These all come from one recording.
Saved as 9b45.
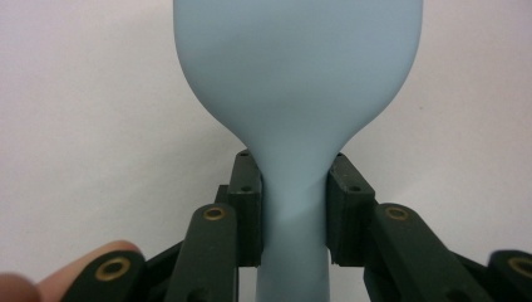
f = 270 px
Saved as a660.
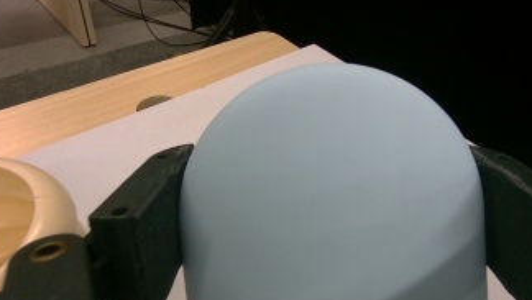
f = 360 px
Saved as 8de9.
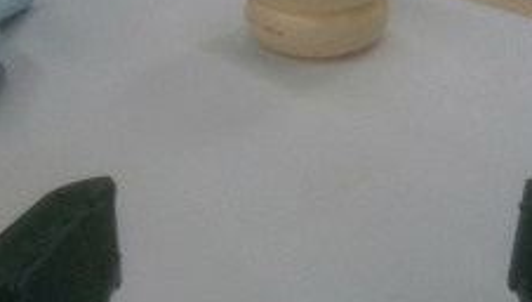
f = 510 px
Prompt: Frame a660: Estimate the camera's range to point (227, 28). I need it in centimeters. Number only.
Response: 145.1

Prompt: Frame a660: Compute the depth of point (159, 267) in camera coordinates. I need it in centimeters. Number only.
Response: 7.9

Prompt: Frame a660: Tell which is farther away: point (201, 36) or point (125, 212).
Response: point (201, 36)

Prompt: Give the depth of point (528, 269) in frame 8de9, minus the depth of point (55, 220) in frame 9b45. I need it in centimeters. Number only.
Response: -5.2

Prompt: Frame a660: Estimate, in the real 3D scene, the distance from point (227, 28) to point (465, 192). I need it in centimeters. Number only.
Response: 147.6

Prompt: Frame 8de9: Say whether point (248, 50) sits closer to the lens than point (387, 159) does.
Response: no

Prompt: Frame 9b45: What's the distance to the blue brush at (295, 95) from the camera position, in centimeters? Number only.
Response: 7.2

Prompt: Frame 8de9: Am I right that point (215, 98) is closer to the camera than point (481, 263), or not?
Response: no

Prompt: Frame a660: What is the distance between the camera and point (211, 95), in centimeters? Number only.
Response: 42.1

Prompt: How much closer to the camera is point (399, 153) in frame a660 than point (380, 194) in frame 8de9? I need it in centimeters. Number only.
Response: 17.2

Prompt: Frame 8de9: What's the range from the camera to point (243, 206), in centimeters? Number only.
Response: 24.3

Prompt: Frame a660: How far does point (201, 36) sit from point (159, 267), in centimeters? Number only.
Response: 190.1

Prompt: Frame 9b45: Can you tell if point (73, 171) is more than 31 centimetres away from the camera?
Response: no

